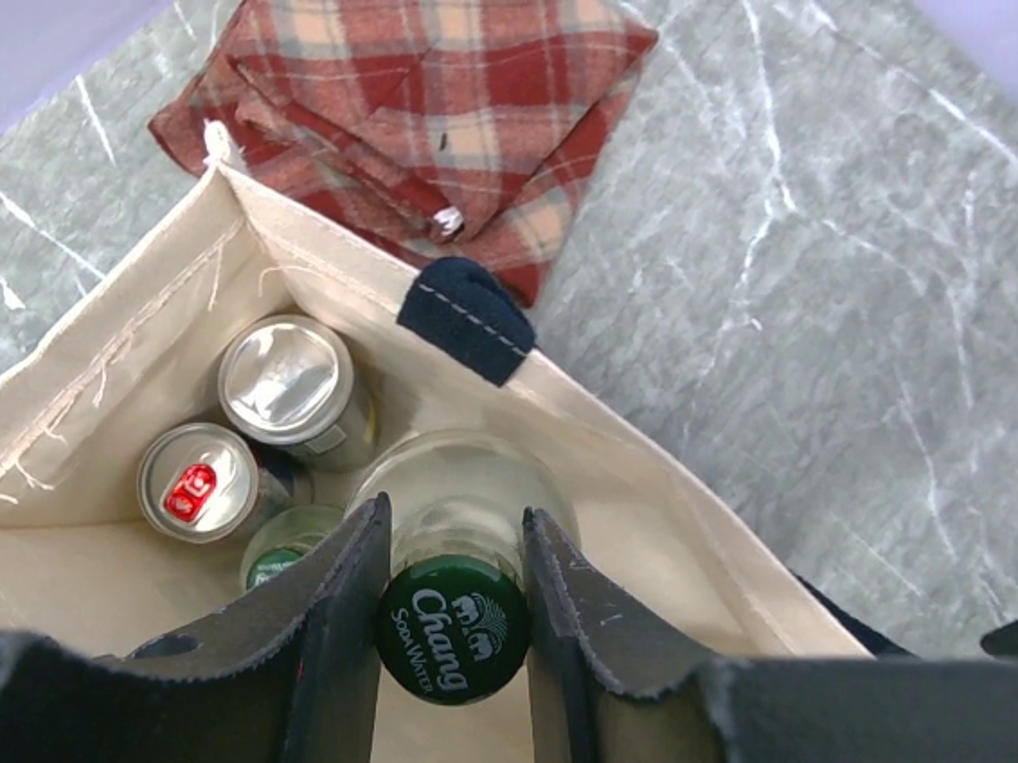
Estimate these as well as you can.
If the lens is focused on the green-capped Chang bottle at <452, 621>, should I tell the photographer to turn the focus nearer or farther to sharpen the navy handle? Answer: farther
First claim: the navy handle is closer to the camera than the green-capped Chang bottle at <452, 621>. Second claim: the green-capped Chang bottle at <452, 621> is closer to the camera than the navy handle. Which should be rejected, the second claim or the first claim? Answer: the first claim
